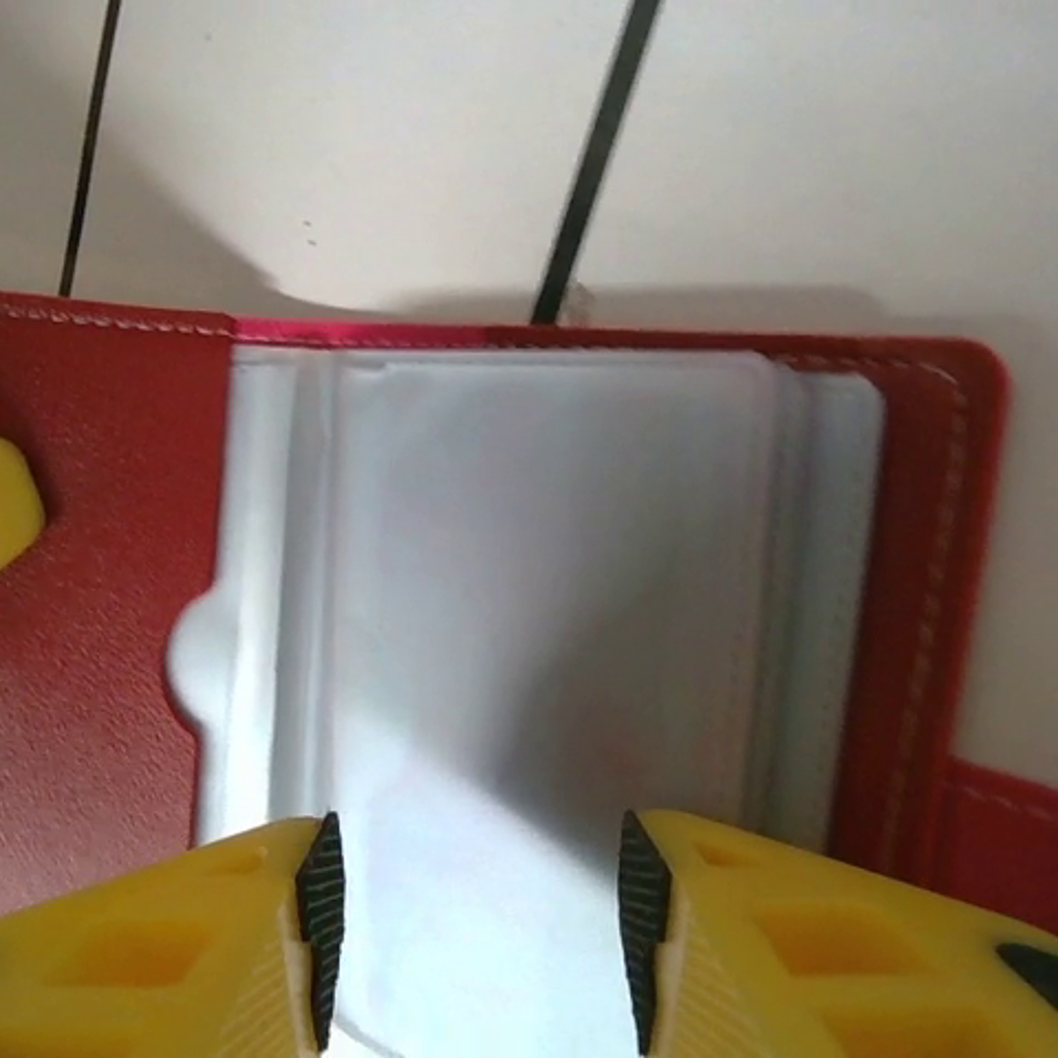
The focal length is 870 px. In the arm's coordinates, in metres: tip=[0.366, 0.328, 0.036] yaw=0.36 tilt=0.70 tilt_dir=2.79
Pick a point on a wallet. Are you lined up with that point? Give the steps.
Wallet: at (18, 761)
Going straight down, the gripper lands at: (537, 823)
Gap right in the picture ~ -0.081 m
Gap up in the picture ~ 0.001 m
Picture right, in the arm's axes = (cos(yaw), sin(yaw)) = (cos(0.36), sin(0.36)) = (0.936, 0.352)
Picture up, in the arm's axes = (-sin(yaw), cos(yaw)) = (-0.352, 0.936)
Move = gap right * picture right + gap up * picture up = -0.081 * (0.936, 0.352) + 0.001 * (-0.352, 0.936) = (-0.076, -0.028) m
Target = tip + move = (0.366, 0.328) + (-0.076, -0.028) = (0.290, 0.300) m
Length of the move = sqrt((-0.076)**2 + (-0.028)**2) = 0.081 m
Lined up (within 0.02 m)? 0.081 >= 0.02, so no
